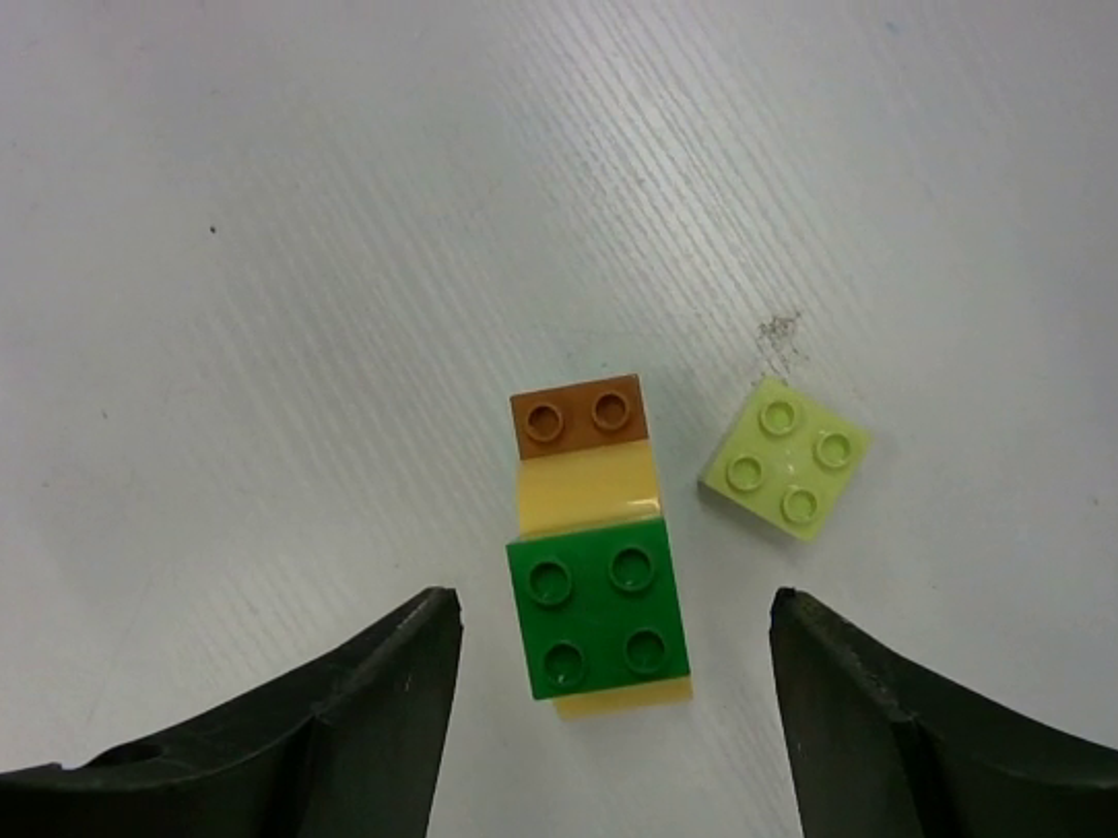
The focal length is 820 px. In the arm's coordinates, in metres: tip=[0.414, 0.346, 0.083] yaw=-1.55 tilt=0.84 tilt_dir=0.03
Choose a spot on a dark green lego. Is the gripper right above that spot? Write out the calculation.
Dark green lego: at (593, 589)
Where the gripper would land: (612, 601)
Offset right in the picture ≈ -0.004 m
Offset up in the picture ≈ 0.002 m
Picture right, in the arm's axes = (cos(yaw), sin(yaw)) = (cos(-1.55), sin(-1.55)) = (0.021, -1.000)
Picture up, in the arm's axes = (-sin(yaw), cos(yaw)) = (1.000, 0.021)
Move = offset right × picture right + offset up × picture up = -0.004 × (0.021, -1.000) + 0.002 × (1.000, 0.021) = (0.002, 0.004) m
Goal = tip + move = (0.414, 0.346) + (0.002, 0.004) = (0.416, 0.350) m
Length of the move = √(0.002² + 0.004²) = 0.004 m
Lined up (within 0.02 m)? 0.004 < 0.02, so yes
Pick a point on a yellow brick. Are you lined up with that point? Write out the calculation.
Yellow brick: at (599, 486)
Where the gripper would land: (612, 601)
Offset right in the picture ≈ -0.004 m
Offset up in the picture ≈ 0.021 m
Picture right, in the arm's axes = (cos(yaw), sin(yaw)) = (cos(-1.55), sin(-1.55)) = (0.021, -1.000)
Picture up, in the arm's axes = (-sin(yaw), cos(yaw)) = (1.000, 0.021)
Move = offset right × picture right + offset up × picture up = -0.004 × (0.021, -1.000) + 0.021 × (1.000, 0.021) = (0.021, 0.004) m
Goal = tip + move = (0.414, 0.346) + (0.021, 0.004) = (0.435, 0.350) m
Length of the move = √(0.021² + 0.004²) = 0.021 m
Lined up (within 0.02 m)? 0.021 ≥ 0.02, so no
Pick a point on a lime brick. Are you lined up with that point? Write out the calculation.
Lime brick: at (786, 463)
Where the gripper would land: (612, 601)
Offset right in the picture ≈ 0.043 m
Offset up in the picture ≈ 0.026 m
Picture right, in the arm's axes = (cos(yaw), sin(yaw)) = (cos(-1.55), sin(-1.55)) = (0.021, -1.000)
Picture up, in the arm's axes = (-sin(yaw), cos(yaw)) = (1.000, 0.021)
Move = offset right × picture right + offset up × picture up = 0.043 × (0.021, -1.000) + 0.026 × (1.000, 0.021) = (0.027, -0.042) m
Goal = tip + move = (0.414, 0.346) + (0.027, -0.042) = (0.441, 0.304) m
Length of the move = √(0.027² + (-0.042)²) = 0.050 m
Lined up (within 0.02 m)? 0.050 ≥ 0.02, so no
